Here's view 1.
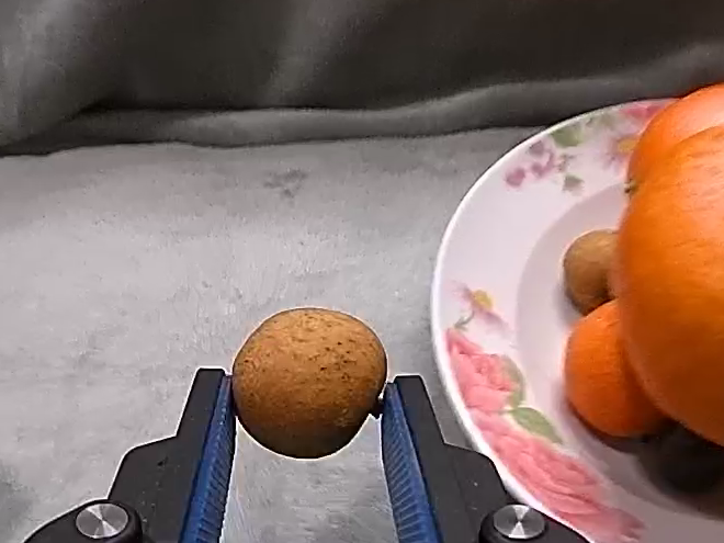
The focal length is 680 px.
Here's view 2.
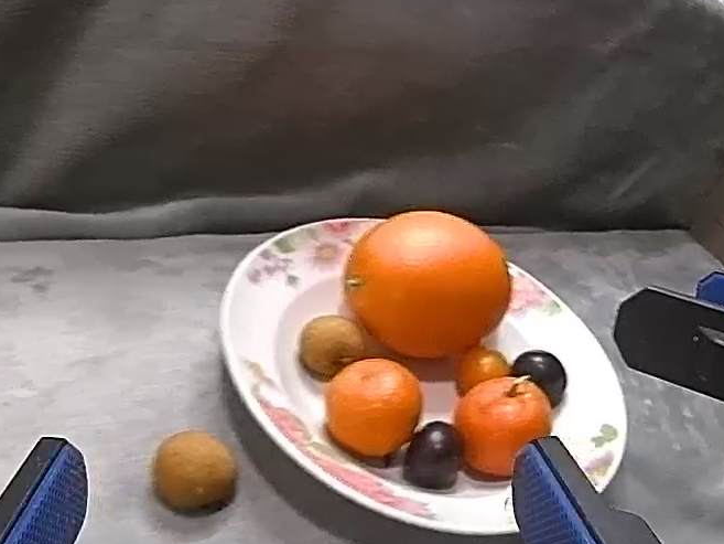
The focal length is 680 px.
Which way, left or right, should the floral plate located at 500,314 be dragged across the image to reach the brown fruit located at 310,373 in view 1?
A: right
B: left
B: left
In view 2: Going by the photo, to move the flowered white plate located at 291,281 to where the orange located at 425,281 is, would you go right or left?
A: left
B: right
B: right
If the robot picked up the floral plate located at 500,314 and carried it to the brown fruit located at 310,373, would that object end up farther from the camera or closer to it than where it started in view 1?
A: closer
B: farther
A: closer
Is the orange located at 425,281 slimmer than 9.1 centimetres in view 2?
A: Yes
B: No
A: Yes
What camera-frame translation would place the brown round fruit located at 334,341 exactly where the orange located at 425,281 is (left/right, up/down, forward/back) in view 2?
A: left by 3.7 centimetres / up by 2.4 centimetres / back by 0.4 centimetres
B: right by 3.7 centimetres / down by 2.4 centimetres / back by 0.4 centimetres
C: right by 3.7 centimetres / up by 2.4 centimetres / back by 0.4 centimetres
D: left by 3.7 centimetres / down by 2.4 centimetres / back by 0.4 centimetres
C: right by 3.7 centimetres / up by 2.4 centimetres / back by 0.4 centimetres
